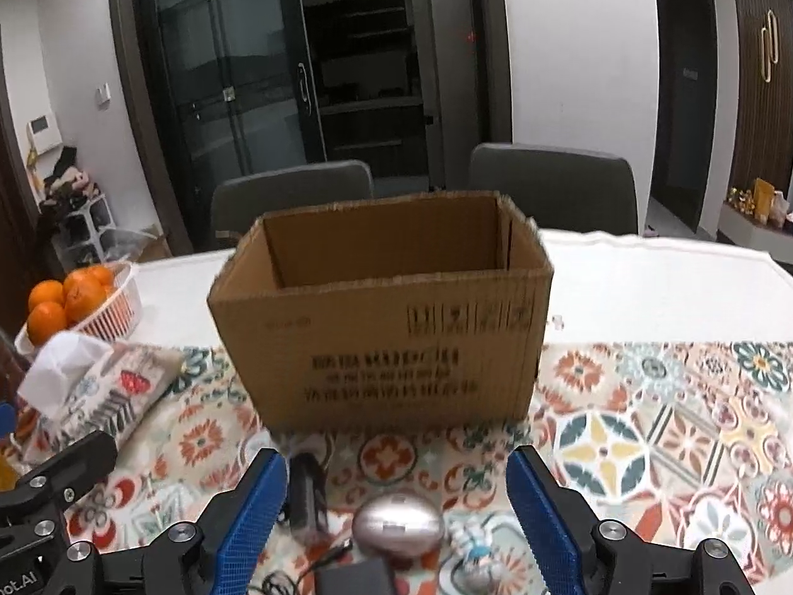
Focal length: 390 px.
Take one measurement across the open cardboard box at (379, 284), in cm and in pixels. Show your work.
Real span: about 20.7 cm
Opposite edges: (372, 200), (393, 430)
Apparent span = sqrt((393 - 372)^2 + (430 - 200)^2) = 231 px
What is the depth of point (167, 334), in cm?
49.6
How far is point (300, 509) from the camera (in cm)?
25.3
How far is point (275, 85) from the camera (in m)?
1.223
